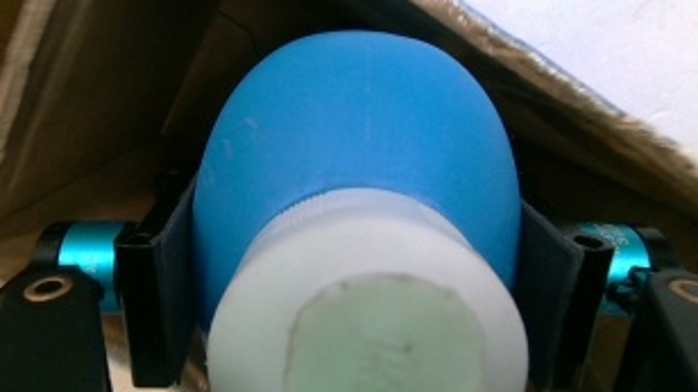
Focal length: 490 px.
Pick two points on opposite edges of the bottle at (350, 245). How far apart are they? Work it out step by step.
Real span ≈ 6.0 cm
Edge pixels: (196, 253), (518, 238)
Apparent span = sqrt((518 - 196)^2 + (253 - 238)^2) = 322 px
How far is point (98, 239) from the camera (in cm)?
8.4
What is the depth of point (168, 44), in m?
0.19
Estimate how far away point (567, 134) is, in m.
0.10
